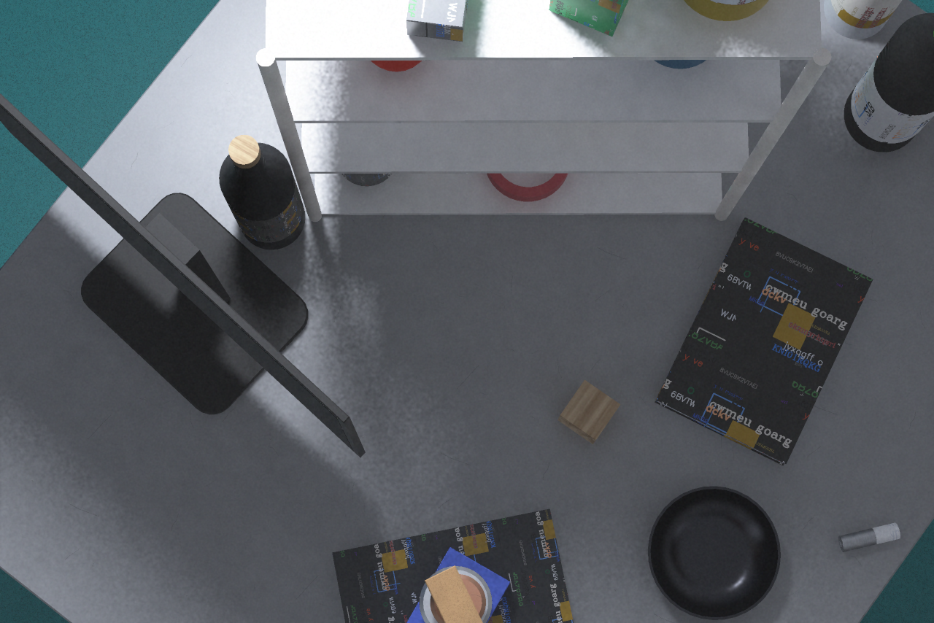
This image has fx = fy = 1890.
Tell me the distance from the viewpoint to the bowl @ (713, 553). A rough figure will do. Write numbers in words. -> Two hundred nine centimetres.
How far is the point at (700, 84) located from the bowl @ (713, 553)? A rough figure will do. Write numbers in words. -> Fifty-eight centimetres.
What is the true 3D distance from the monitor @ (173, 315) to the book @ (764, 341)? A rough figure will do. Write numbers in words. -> Sixty-six centimetres.
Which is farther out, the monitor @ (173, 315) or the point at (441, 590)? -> The monitor @ (173, 315).
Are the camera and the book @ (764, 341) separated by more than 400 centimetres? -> No.
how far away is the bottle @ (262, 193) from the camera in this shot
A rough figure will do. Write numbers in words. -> One hundred ninety-four centimetres.
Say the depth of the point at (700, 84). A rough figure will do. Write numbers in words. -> One hundred seventy-seven centimetres.
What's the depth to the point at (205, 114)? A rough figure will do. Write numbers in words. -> Two hundred seventeen centimetres.
